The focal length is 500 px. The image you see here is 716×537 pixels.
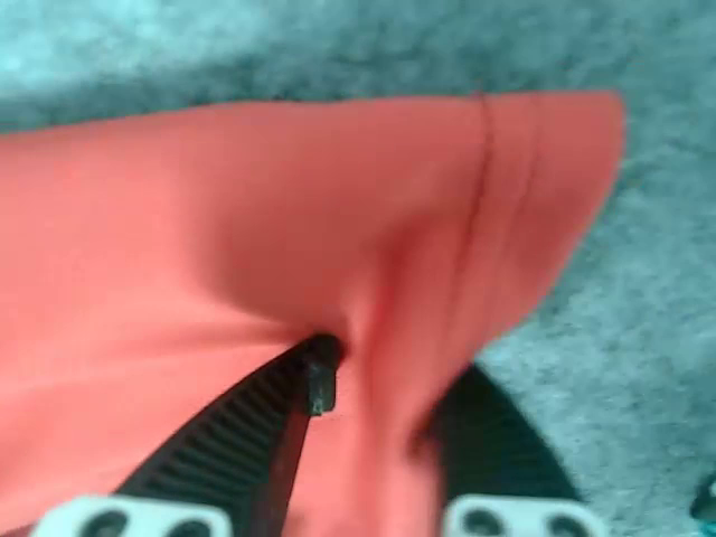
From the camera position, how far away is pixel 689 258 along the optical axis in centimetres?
10.4

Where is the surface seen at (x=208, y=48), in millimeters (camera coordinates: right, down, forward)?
(-25, -34, 79)

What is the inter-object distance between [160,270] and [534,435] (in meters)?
0.077

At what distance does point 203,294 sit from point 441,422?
53 mm

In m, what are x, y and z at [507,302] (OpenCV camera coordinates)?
(0.028, 0.007, 0.104)

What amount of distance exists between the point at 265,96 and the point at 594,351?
0.094 meters

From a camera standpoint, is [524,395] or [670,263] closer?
[670,263]

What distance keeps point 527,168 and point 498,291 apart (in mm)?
27

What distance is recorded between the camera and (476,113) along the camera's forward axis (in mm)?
81

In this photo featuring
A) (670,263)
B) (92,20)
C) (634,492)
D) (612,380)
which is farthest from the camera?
(634,492)

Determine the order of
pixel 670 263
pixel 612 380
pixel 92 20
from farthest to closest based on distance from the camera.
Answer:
1. pixel 612 380
2. pixel 670 263
3. pixel 92 20

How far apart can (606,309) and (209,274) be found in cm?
8.5

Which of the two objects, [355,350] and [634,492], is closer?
[355,350]

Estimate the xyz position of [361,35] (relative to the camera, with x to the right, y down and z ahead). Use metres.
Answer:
(-0.001, -0.036, 0.078)

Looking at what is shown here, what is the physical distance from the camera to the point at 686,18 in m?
0.077

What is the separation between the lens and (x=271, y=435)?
9.4 cm

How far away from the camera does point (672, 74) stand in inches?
3.22

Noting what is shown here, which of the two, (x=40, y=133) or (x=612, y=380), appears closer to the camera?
(x=40, y=133)

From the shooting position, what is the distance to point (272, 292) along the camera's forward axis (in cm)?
10.3

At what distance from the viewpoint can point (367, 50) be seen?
0.260 ft

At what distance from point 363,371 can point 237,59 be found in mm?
71

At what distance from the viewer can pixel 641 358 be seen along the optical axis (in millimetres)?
122

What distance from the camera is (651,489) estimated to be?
0.524 ft
